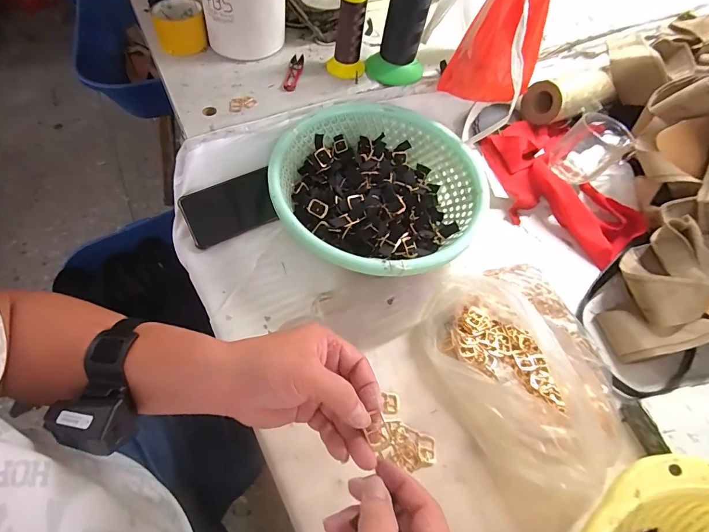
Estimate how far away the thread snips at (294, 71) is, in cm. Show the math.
Edges: (301, 55), (288, 92)
Physical size ≈ 6.1 cm
Size in pixels = sqrt((301 - 288)^2 + (92 - 55)^2) = 39 px
Focal length ≈ 380 px
Depth = focal length * physical size / size in pixels = 380 * 6.1 / 39 = 59.4 cm
